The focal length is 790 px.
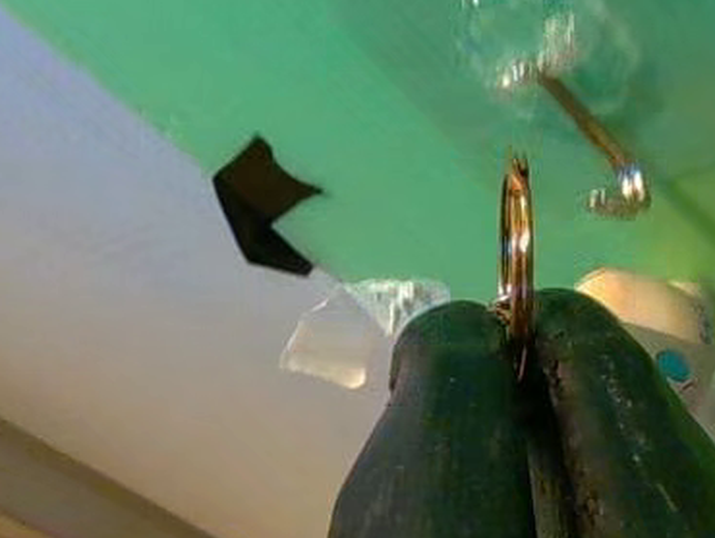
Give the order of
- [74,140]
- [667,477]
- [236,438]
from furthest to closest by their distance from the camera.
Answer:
[236,438] → [74,140] → [667,477]

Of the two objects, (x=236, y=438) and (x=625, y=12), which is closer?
(x=625, y=12)

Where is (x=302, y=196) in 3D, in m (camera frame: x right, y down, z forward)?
(-0.012, -0.017, 0.177)

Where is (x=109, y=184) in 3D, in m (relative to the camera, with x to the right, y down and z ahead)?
(-0.073, -0.025, 0.239)

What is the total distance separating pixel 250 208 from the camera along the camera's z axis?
0.636 feet

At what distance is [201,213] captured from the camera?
0.219 meters

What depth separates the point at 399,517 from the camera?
6.1 cm

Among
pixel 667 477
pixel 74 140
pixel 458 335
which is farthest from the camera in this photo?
pixel 74 140

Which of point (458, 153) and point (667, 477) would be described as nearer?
point (667, 477)

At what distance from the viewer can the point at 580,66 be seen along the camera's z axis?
10.7 cm

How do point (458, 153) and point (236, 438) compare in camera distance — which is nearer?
point (458, 153)

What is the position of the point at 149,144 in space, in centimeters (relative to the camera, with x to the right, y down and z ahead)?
(-5.2, -3.2, 20.1)

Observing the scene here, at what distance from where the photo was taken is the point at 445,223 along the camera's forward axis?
0.511 feet

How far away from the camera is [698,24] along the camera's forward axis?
0.093 m

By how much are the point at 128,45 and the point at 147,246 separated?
0.361ft

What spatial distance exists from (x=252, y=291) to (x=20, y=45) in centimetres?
9.4

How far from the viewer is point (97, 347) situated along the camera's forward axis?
41.8cm

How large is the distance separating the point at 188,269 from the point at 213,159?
0.084m

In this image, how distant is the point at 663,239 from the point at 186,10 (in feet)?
0.310

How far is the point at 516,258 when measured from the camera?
102 mm

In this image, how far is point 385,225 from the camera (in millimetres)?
169

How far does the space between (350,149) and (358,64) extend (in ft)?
0.080

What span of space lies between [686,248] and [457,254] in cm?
5.1
